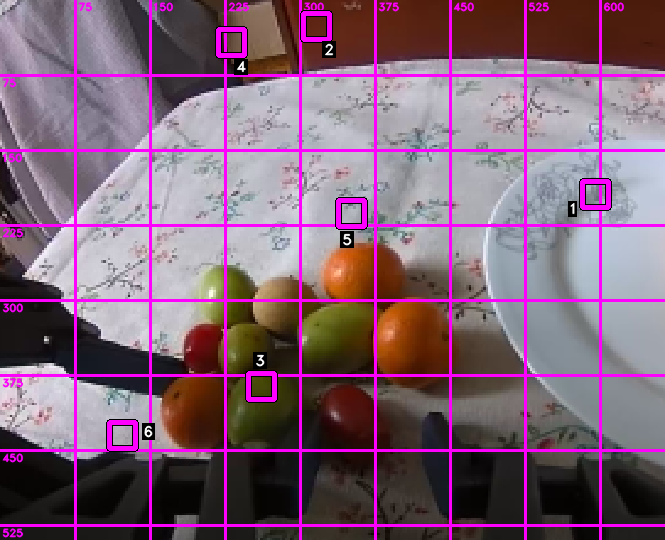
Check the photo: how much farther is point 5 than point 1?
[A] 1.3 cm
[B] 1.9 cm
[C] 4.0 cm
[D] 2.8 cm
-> [C]
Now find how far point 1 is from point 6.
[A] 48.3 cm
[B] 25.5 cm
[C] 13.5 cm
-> [B]
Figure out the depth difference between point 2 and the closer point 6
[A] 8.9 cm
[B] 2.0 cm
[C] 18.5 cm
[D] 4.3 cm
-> [C]
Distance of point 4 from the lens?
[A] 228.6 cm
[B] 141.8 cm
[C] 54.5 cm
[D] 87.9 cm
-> [C]
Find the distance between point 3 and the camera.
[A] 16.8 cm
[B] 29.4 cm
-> [A]
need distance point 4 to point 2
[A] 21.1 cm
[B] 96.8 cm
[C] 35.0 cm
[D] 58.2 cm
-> [A]
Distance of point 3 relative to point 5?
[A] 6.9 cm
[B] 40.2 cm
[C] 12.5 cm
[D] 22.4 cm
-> [C]
